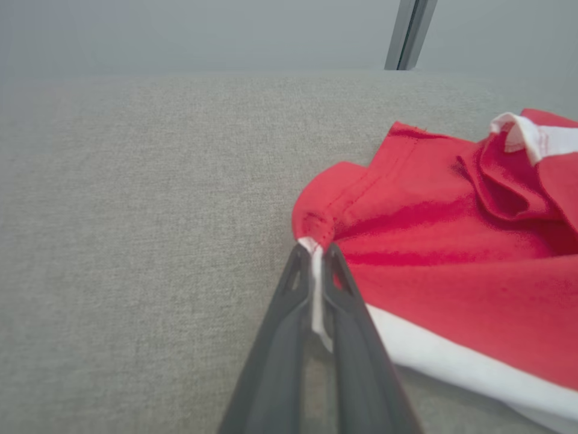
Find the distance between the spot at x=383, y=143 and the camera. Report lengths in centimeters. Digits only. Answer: 17.5
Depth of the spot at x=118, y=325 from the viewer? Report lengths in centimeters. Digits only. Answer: 11.2
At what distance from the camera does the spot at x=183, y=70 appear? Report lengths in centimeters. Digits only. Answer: 51.2
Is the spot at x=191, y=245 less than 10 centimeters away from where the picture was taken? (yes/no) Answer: No
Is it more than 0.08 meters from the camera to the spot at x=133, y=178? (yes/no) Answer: Yes
